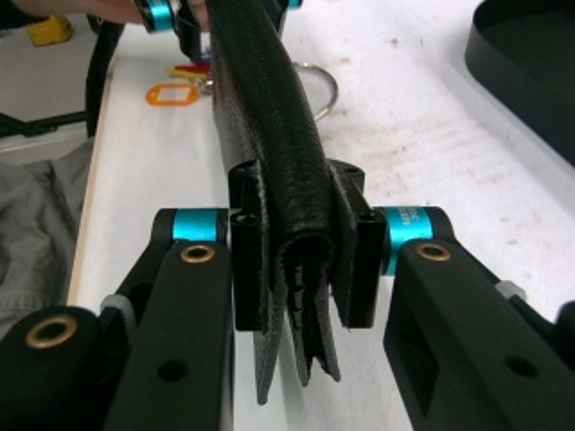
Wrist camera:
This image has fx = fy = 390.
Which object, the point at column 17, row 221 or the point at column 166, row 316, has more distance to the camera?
the point at column 17, row 221

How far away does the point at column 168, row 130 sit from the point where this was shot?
about 11.7 inches

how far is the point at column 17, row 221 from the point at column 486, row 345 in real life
about 15.5 inches

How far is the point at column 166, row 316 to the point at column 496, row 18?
about 14.8 inches

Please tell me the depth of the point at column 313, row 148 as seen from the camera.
about 4.4 inches

